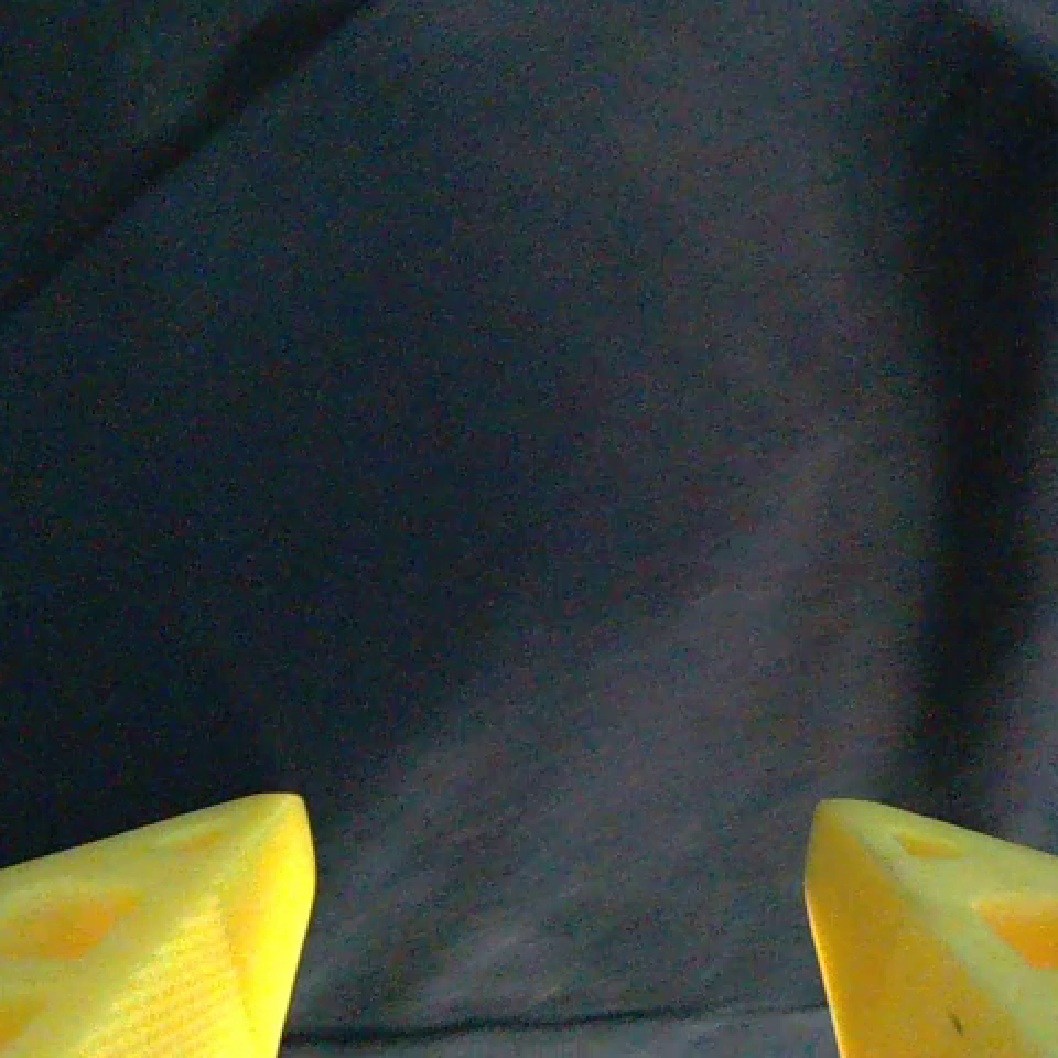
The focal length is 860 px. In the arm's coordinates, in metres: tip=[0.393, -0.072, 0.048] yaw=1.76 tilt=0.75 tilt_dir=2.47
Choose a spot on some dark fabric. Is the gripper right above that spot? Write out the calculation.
Dark fabric: at (574, 441)
Spot straight below the gripper: (426, 771)
Error right in the picture ≈ 0.023 m
Error up in the picture ≈ 0.047 m
Picture right, in the arm's axes = (cos(yaw), sin(yaw)) = (cos(1.76), sin(1.76)) = (-0.188, 0.982)
Picture up, in the arm's axes = (-sin(yaw), cos(yaw)) = (-0.982, -0.188)
Move = error right × picture right + error up × picture up = 0.023 × (-0.188, 0.982) + 0.047 × (-0.982, -0.188) = (-0.050, 0.014) m
New position = tip + move = (0.393, -0.072) + (-0.050, 0.014) = (0.343, -0.058) m
Distance to move = √((-0.050)² + 0.014²) = 0.052 m
Lined up (within 0.02 m)? 0.052 ≥ 0.02, so no
